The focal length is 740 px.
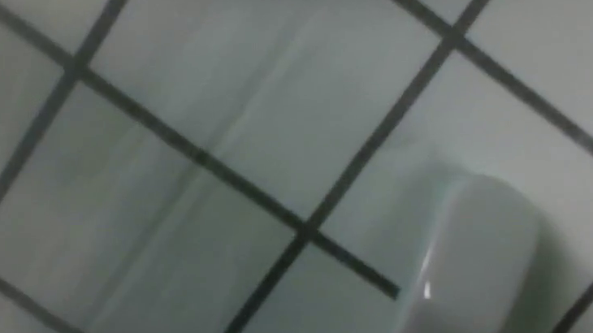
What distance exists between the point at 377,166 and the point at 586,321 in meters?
0.049

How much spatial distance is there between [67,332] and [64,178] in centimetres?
2.9

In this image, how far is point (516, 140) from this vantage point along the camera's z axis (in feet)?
0.436

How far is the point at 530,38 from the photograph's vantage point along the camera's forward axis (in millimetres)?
130

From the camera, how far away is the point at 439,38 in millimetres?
129

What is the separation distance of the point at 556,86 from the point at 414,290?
43 millimetres

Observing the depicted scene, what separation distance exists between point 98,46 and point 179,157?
0.076 feet

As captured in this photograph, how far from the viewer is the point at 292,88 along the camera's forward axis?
12.8 cm

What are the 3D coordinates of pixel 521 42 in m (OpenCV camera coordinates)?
(0.038, -0.021, 0.130)

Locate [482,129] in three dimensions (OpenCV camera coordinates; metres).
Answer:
(0.032, -0.006, 0.132)

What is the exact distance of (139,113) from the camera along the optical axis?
126mm

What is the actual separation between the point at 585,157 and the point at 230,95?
0.208 ft

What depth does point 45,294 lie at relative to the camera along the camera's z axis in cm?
13.0

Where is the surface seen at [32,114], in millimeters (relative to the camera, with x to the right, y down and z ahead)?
(-45, -9, 124)

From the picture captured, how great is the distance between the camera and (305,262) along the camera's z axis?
13.3cm

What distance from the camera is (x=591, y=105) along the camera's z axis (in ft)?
0.437

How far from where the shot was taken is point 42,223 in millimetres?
127

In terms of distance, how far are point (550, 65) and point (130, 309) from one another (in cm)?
8.5
